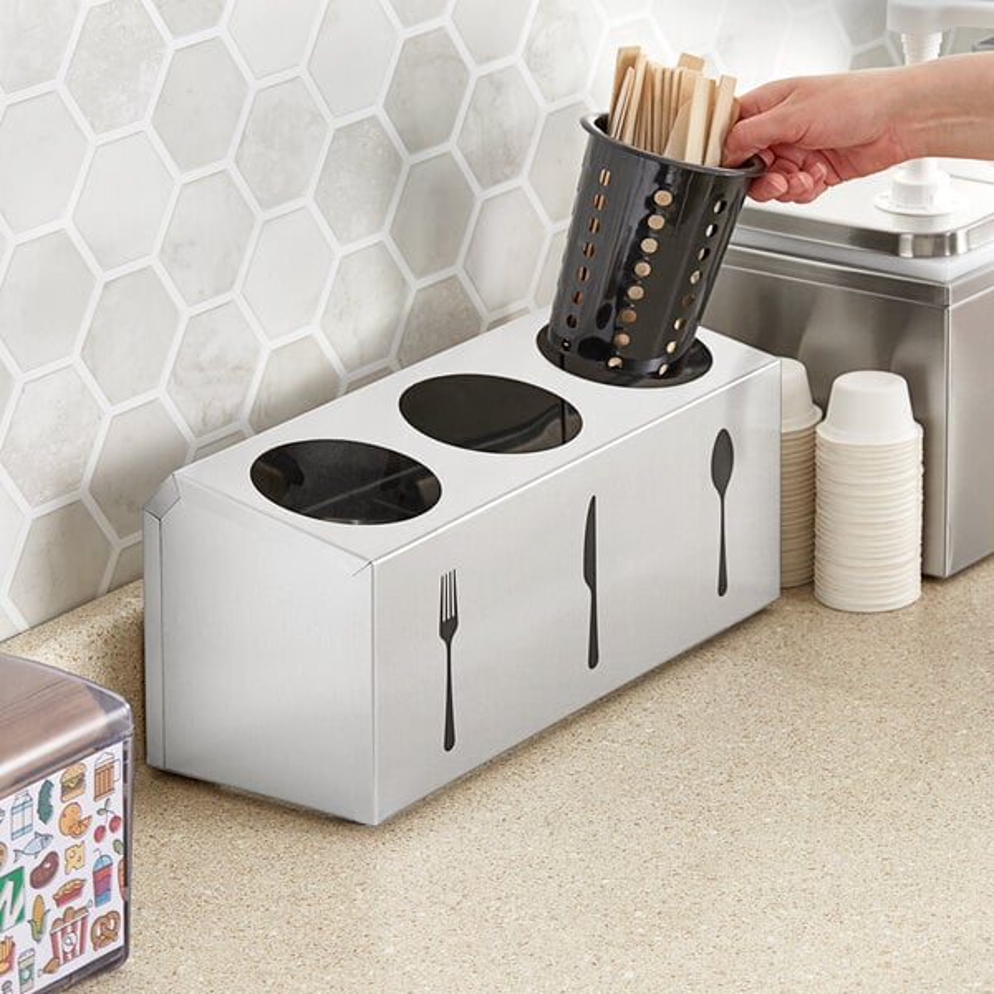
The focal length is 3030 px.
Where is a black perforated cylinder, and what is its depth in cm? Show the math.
Position in the image: (638, 260)
Edges: (602, 380), (671, 161)
Apparent span = √((671 − 602)² + (380 − 161)²) = 230 px
Physical span ≈ 14.1 cm
Depth = focal length × physical span ÷ apparent span = 3030 × 14.1 ÷ 230 = 185.8 cm
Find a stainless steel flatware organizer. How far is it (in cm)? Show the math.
Position in the image: (453, 565)
Edges: (149, 690), (776, 426)
Apparent span = √((776 − 149)² + (690 − 426)²) = 680 px
Physical span ≈ 40.2 cm
Depth = focal length × physical span ÷ apparent span = 3030 × 40.2 ÷ 680 = 179.1 cm
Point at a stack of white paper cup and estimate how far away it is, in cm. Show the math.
Position in the image: (868, 496)
Edges: (867, 610), (870, 371)
Apparent span = √((870 − 867)² + (610 − 371)²) = 239 px
Physical span ≈ 15.6 cm
Depth = focal length × physical span ÷ apparent span = 3030 × 15.6 ÷ 239 = 197.8 cm
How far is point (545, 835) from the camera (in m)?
1.765
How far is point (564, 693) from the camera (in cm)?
185.2
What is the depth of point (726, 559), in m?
1.947
